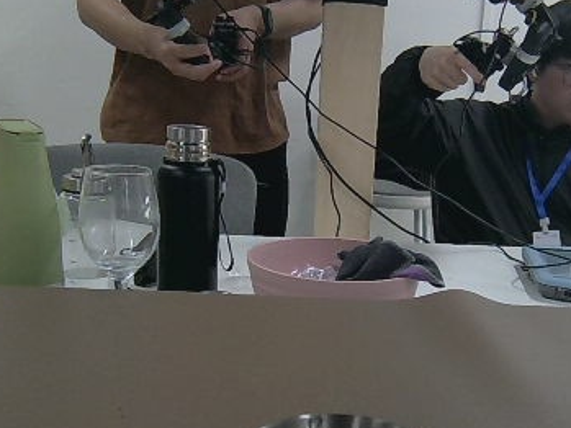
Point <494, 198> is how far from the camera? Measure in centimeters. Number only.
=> 158
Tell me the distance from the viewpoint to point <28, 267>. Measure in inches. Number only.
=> 29
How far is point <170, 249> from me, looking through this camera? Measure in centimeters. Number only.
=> 88
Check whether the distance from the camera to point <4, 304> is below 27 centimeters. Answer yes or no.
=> No.
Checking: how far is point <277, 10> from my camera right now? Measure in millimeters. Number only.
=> 1599
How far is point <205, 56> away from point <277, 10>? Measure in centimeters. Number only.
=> 19
